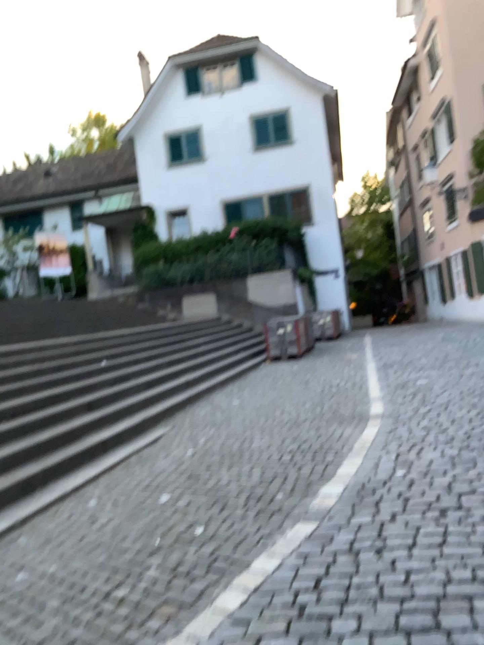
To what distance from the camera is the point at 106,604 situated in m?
2.69

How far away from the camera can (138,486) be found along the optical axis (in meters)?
4.42

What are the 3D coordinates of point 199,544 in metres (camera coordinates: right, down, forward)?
(-0.25, 1.38, 3.28)

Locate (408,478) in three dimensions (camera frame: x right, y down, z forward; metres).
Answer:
(1.17, 1.14, 3.78)

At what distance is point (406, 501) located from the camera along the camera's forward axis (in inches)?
136

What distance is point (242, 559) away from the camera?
3.00 m

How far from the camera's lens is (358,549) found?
2.91m

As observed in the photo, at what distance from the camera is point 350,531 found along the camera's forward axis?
10.3 ft

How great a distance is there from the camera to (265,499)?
154 inches

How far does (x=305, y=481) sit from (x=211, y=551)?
3.91 feet

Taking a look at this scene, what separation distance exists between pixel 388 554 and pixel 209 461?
7.81ft

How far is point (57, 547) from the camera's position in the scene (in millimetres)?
3428

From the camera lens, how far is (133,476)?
15.4 ft

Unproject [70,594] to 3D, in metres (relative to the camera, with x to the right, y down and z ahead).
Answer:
(-0.88, 1.45, 2.82)
